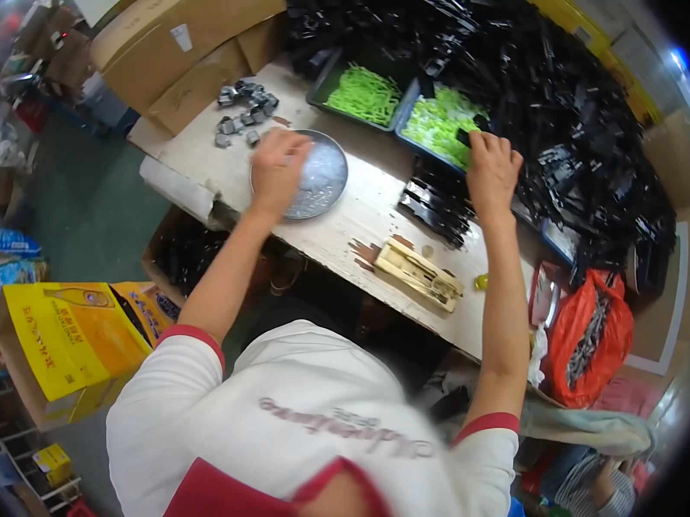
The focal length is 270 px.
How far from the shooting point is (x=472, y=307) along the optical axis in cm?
39.0

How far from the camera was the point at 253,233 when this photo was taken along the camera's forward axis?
298 millimetres

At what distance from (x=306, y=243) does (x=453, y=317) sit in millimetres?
256

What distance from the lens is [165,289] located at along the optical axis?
2.118ft

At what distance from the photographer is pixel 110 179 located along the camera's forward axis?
1037 millimetres

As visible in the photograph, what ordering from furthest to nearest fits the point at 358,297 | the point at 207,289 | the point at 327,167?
the point at 358,297 → the point at 327,167 → the point at 207,289

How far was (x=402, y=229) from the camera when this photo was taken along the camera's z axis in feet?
1.294

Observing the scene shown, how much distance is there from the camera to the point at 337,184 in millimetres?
394

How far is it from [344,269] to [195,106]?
0.401m

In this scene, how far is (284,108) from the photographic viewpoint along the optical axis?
1.328 feet

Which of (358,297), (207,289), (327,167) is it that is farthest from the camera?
(358,297)

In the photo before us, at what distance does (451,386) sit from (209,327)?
2.496 ft

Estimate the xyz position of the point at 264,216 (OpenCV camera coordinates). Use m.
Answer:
(-0.094, -0.050, 0.299)

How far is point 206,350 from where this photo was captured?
0.743ft

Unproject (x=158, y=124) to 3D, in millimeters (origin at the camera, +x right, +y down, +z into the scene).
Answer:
(-313, -229, 327)

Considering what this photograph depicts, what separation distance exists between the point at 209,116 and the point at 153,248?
469 millimetres

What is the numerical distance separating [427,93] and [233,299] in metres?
0.415

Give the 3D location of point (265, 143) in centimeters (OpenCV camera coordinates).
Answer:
(-9.2, -13.7, 28.6)

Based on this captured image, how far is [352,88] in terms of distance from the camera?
1.252 ft

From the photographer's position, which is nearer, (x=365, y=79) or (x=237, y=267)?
(x=237, y=267)

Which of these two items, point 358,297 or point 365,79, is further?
point 358,297

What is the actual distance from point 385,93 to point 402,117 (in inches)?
3.91
